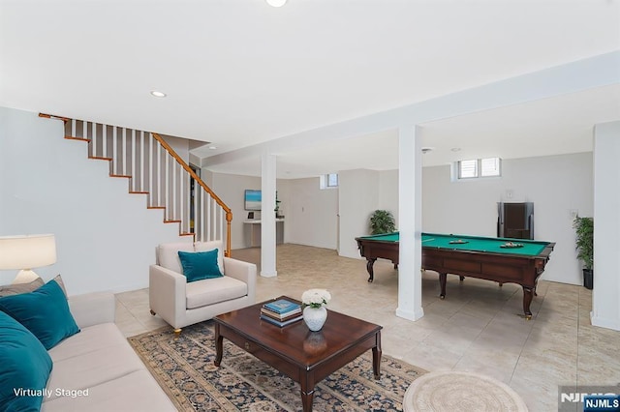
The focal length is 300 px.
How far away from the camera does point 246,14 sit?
1934 mm

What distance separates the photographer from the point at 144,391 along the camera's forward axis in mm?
1467

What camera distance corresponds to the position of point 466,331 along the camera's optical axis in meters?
3.23

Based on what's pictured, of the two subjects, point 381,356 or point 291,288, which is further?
point 291,288

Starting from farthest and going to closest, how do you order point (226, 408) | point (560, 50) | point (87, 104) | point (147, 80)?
point (87, 104), point (147, 80), point (560, 50), point (226, 408)

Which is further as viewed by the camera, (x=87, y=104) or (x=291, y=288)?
(x=291, y=288)

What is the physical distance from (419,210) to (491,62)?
1.67 meters

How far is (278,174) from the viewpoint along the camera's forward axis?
342 inches

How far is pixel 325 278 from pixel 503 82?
13.0 ft

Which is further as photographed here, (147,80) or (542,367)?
(147,80)

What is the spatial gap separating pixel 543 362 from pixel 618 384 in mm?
446

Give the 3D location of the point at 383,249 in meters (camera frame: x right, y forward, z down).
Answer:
(1.18, 4.90, 0.70)

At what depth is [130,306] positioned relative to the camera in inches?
157

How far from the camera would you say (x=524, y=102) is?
277 cm

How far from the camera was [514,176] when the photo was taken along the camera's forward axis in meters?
5.76

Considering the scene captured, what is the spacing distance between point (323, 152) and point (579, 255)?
4448 mm

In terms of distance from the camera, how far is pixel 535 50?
2344 mm

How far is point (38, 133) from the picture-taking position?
4.14m

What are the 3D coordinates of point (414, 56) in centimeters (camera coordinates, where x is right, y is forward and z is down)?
(85, 246, -122)

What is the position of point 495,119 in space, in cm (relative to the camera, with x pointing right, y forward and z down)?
(199, 324, -93)

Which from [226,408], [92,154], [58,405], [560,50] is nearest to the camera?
[58,405]

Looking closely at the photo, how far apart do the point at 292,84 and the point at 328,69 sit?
493 mm

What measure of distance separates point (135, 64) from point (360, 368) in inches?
126
